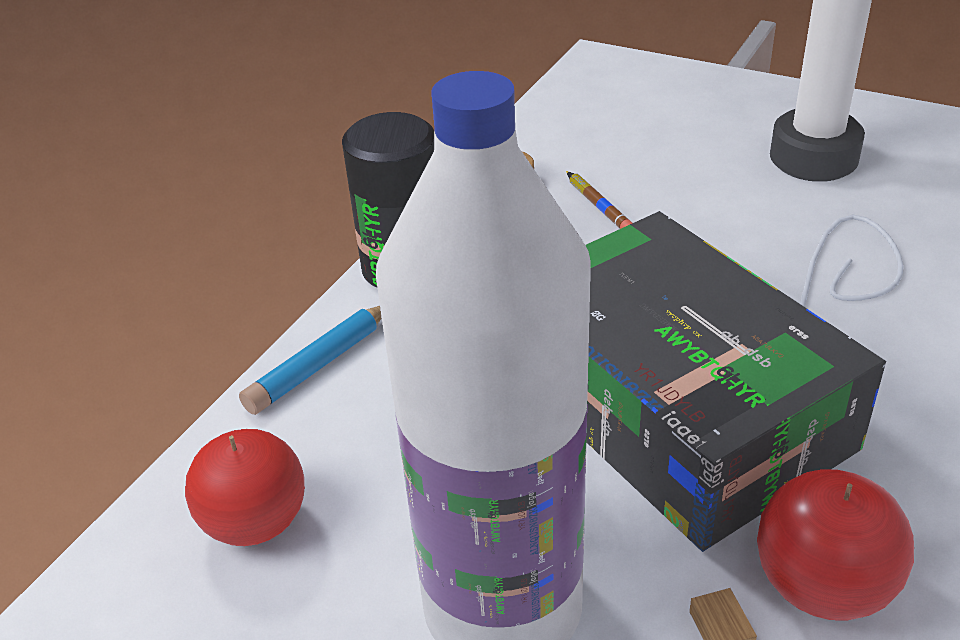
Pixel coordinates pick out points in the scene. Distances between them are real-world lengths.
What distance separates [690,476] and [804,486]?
61 millimetres

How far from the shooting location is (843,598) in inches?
20.34

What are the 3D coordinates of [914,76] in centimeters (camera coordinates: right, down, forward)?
(106.1, -59.5, 254.0)

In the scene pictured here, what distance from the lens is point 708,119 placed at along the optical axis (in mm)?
968

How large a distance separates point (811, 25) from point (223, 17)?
8.183ft

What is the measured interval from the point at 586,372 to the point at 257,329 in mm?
1540

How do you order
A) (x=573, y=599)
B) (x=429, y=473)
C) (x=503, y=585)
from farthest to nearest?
1. (x=573, y=599)
2. (x=503, y=585)
3. (x=429, y=473)

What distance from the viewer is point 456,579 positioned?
0.499m

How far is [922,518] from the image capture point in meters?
0.604

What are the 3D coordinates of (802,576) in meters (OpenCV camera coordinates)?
(0.162, 0.129, 0.522)

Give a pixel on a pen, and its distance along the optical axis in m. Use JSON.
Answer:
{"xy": [598, 200], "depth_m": 0.857}

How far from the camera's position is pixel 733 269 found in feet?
2.197

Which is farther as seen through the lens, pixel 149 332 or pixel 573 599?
pixel 149 332

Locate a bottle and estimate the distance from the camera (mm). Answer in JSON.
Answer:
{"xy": [489, 376], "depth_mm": 407}

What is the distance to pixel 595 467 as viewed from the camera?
2.121 ft

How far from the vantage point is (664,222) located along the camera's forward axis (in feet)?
2.341

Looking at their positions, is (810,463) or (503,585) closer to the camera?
(503,585)

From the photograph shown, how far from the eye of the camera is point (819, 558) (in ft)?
1.691

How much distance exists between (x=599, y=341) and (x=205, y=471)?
240 mm
